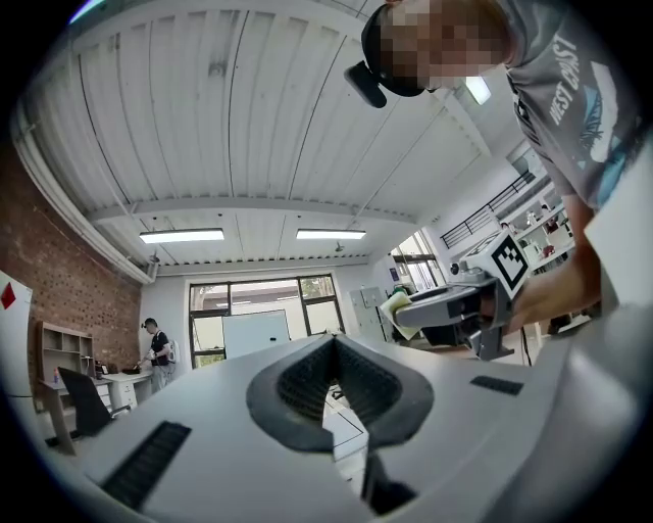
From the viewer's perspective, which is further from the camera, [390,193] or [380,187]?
[390,193]

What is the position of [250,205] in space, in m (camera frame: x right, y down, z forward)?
(-0.977, -0.697, 1.727)

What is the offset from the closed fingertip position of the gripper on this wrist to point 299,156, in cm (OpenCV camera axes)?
(-33.6, -121.0, 137.5)

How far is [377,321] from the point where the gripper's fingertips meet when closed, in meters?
3.77

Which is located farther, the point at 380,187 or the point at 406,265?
the point at 406,265

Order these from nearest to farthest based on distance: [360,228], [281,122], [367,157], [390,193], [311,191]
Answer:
[281,122]
[367,157]
[311,191]
[390,193]
[360,228]

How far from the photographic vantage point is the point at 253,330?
99.90 inches

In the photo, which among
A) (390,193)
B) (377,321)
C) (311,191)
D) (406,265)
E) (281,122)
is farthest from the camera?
(406,265)

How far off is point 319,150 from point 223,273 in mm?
3203

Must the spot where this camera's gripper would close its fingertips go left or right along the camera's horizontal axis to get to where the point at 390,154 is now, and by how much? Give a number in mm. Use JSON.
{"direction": "right", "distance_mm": 768}

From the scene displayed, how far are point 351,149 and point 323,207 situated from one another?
882 millimetres

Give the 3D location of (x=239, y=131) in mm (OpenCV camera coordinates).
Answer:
(-833, -1212, 1048)

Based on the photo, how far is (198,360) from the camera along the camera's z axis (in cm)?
240.8

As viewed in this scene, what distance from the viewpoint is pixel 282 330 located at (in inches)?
107.75

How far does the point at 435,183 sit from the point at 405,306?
3.10 metres

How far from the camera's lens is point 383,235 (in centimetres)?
368.2

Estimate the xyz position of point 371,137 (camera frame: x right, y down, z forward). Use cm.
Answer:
(47.5, -139.7, 141.6)

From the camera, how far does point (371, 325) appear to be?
3.35m

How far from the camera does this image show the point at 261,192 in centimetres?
178.6

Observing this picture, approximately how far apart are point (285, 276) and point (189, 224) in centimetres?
244.1

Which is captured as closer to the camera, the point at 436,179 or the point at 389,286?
the point at 436,179

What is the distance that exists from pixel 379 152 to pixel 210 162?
75.73 inches

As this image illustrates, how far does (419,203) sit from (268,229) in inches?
116.06

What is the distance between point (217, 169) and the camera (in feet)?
4.28

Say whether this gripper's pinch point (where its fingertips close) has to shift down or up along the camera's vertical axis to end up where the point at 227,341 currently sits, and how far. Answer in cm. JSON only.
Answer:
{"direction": "down", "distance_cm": 136.5}

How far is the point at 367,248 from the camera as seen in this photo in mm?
4297

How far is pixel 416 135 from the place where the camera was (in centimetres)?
141.2
